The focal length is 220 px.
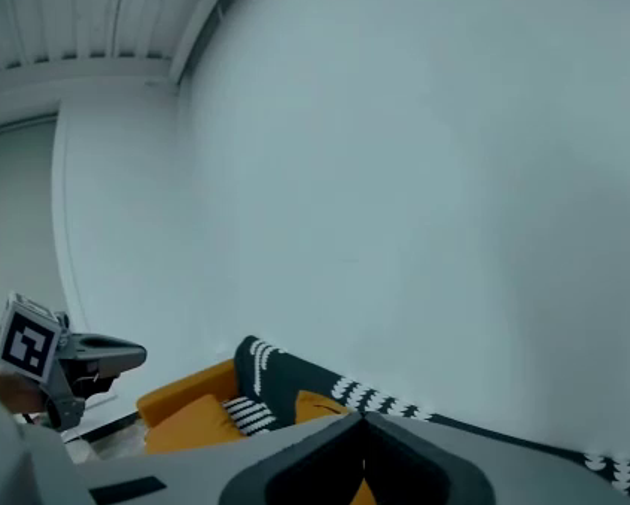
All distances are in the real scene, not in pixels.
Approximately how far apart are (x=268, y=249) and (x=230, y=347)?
101.3cm

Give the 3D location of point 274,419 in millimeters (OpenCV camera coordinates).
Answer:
(-204, 694, 805)

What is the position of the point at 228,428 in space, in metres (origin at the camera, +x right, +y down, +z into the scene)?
(-0.327, 0.572, 0.619)

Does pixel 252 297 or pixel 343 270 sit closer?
pixel 343 270

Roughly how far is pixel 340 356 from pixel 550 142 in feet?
2.200

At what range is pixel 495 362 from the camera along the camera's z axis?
277 mm

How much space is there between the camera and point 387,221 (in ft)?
1.446

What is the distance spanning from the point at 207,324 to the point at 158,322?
0.372m

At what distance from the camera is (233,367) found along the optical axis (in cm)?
108.4

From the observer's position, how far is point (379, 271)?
0.471 metres

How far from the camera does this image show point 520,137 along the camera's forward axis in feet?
0.781

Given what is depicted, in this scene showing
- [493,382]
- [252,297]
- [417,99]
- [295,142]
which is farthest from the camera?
[252,297]

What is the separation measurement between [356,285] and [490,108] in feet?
1.448

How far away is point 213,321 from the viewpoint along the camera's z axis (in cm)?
162.6

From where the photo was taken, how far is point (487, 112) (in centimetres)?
27.1

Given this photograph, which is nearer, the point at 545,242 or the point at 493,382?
the point at 545,242

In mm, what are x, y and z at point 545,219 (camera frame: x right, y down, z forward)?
(316, -66, 220)

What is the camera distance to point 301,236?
0.677 metres

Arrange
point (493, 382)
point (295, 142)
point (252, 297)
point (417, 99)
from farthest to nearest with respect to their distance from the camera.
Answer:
point (252, 297), point (295, 142), point (417, 99), point (493, 382)

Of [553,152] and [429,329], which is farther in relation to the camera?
[429,329]

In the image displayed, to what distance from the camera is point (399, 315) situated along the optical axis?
437 millimetres

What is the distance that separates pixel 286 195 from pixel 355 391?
61.2 cm

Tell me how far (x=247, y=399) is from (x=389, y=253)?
3.395ft
